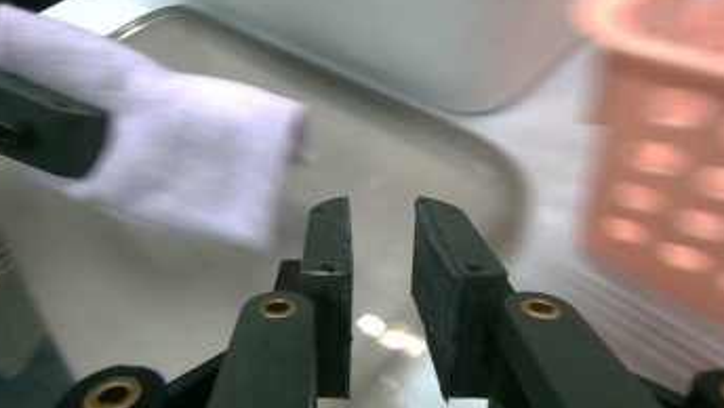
How far is the point at (x=30, y=57) away from the point at (x=499, y=379) in m? Round it. Around 0.14 metres
Work out how far the point at (x=499, y=379) is from the camera's viewpoint. (Unit: m) Round it. Around 0.07 metres
Depth estimate for the point at (x=144, y=66), please. (Unit: m) Round it. Around 0.13 metres
Give the 3D distance separating the point at (x=407, y=17) and the point at (x=400, y=110). (Unit: m) Round it. Around 0.05 metres
